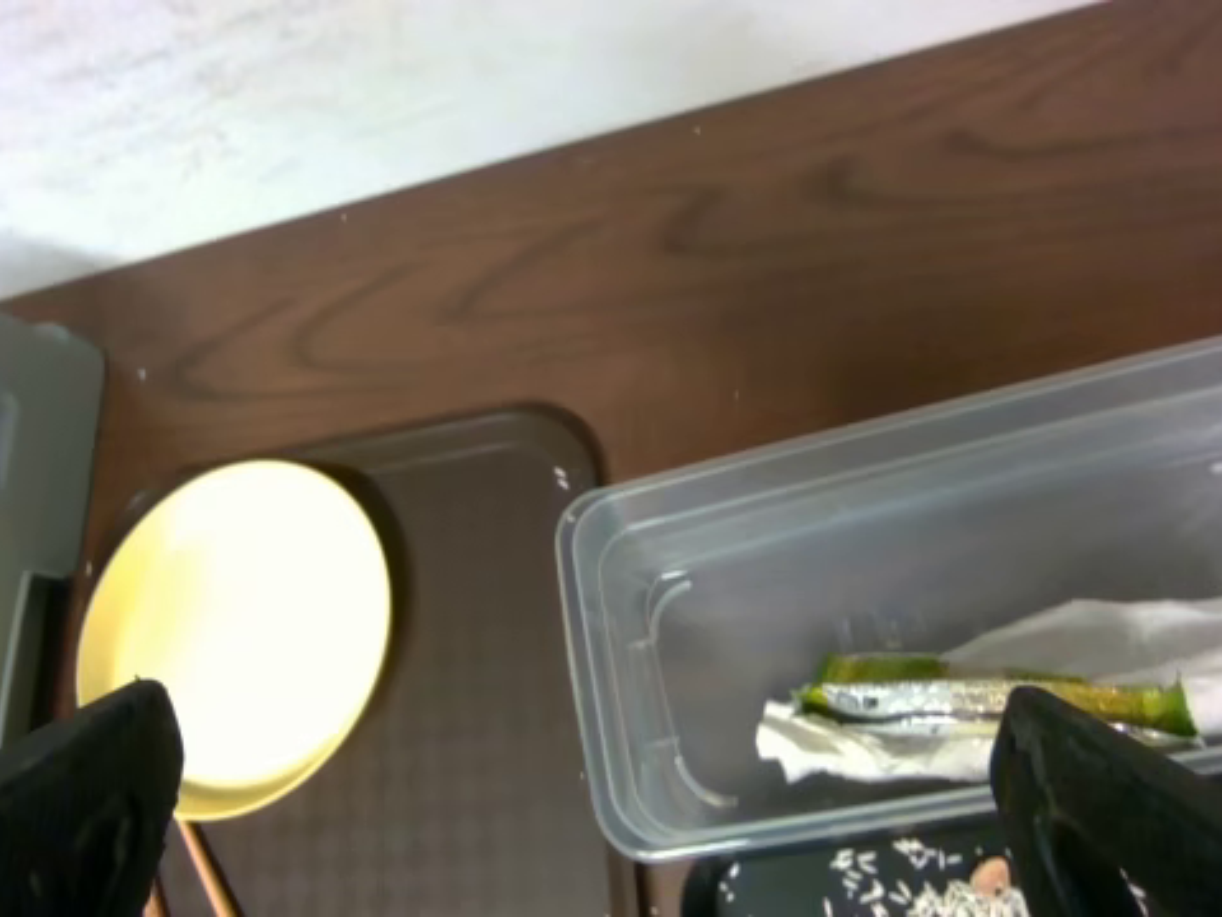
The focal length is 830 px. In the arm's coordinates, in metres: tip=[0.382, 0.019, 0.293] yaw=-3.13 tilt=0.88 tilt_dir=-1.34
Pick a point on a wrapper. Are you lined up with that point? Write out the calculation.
Wrapper: at (1131, 640)
Where the gripper would land, going straight down: (754, 807)
Error right in the image ≈ 0.151 m
Error up in the image ≈ 0.058 m
Image right, in the arm's axes = (cos(yaw), sin(yaw)) = (cos(-3.13), sin(-3.13)) = (-1.000, -0.012)
Image up, in the arm's axes = (-sin(yaw), cos(yaw)) = (0.012, -1.000)
Move = error right × image right + error up × image up = 0.151 × (-1.000, -0.012) + 0.058 × (0.012, -1.000) = (-0.150, -0.060) m
Goal = tip + move = (0.382, 0.019) + (-0.150, -0.060) = (0.232, -0.041) m
Distance to move = √((-0.150)² + (-0.060)²) = 0.162 m
Lined up (within 0.02 m)? 0.162 ≥ 0.02, so no
